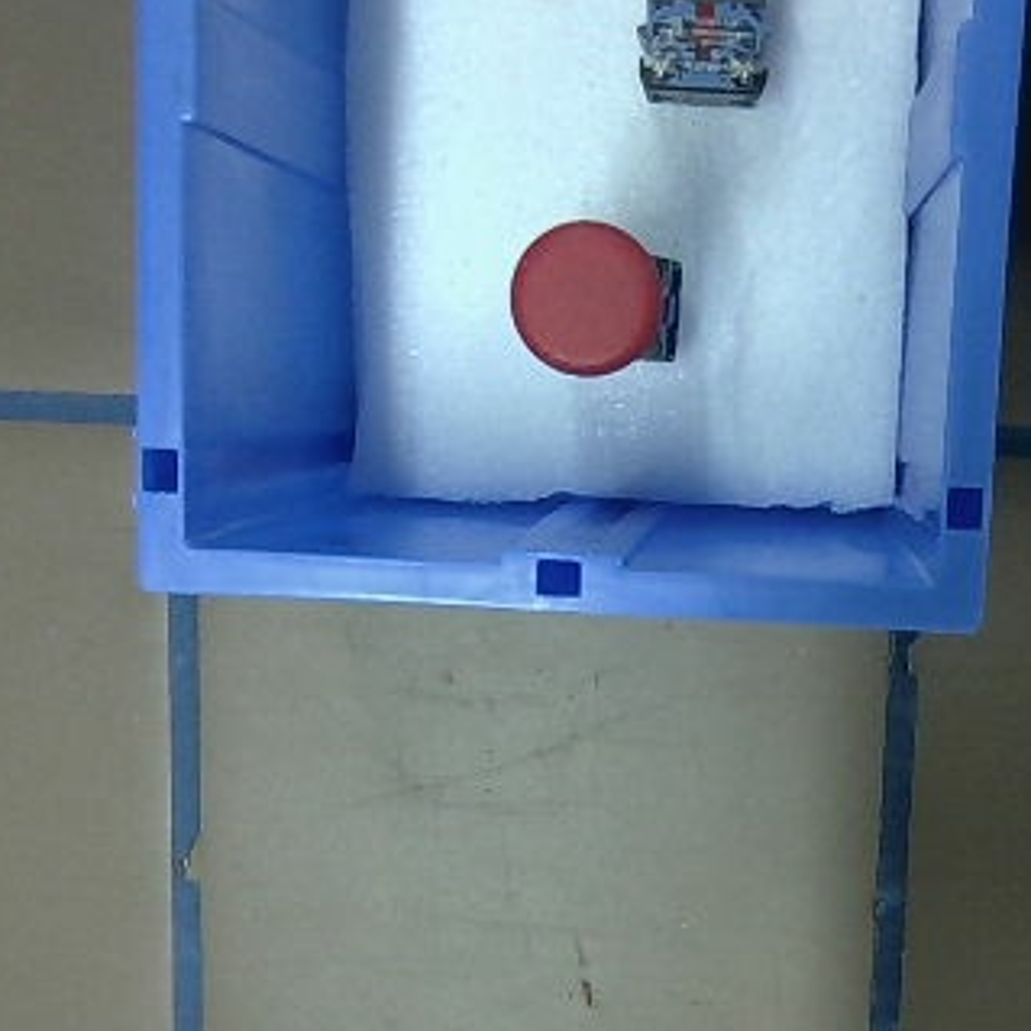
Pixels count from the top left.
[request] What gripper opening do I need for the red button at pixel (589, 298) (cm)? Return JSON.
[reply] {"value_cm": 4.0}
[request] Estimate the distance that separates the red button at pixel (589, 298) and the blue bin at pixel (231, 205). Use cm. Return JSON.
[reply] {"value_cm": 9.1}
